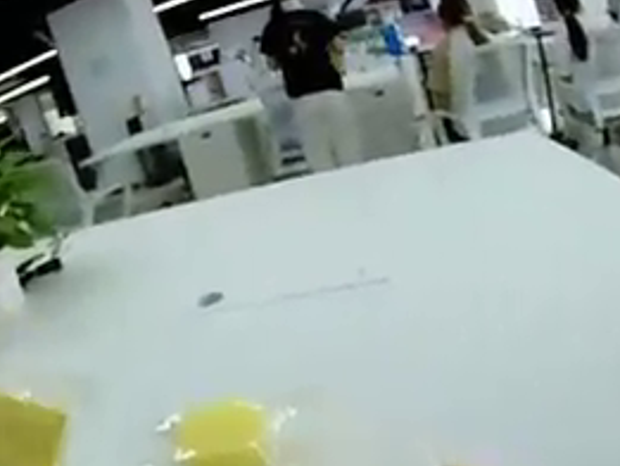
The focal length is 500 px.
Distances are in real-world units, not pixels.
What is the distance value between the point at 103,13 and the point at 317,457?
6.041 meters

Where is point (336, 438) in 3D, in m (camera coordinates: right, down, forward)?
(0.028, 0.165, 0.386)

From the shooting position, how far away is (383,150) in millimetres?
3281

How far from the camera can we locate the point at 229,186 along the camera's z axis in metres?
3.424

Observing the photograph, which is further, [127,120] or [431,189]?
[127,120]

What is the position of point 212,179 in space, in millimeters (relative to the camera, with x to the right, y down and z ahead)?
(-664, -372, 3405)

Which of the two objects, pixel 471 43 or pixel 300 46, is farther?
pixel 300 46

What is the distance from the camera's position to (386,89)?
10.411 ft

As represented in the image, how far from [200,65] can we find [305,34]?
361.2 cm

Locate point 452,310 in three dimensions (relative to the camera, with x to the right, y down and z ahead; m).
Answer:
(0.158, 0.080, 0.530)

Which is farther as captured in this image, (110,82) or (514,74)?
(110,82)

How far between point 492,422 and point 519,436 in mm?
27

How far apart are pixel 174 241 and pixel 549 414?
0.805 m

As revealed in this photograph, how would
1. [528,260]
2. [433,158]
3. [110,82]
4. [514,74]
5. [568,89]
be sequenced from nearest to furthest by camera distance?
1. [528,260]
2. [433,158]
3. [514,74]
4. [568,89]
5. [110,82]

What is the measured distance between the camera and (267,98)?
339.5 centimetres

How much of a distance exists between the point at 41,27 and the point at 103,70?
969 millimetres

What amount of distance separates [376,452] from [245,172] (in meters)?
3.134

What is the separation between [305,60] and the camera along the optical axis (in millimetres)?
2823

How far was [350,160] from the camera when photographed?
3070mm

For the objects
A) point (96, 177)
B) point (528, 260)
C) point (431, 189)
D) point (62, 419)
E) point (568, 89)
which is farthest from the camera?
point (96, 177)

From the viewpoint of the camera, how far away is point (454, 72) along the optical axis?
2488 mm

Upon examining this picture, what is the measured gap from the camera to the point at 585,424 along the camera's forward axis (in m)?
0.328

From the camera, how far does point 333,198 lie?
1002 millimetres
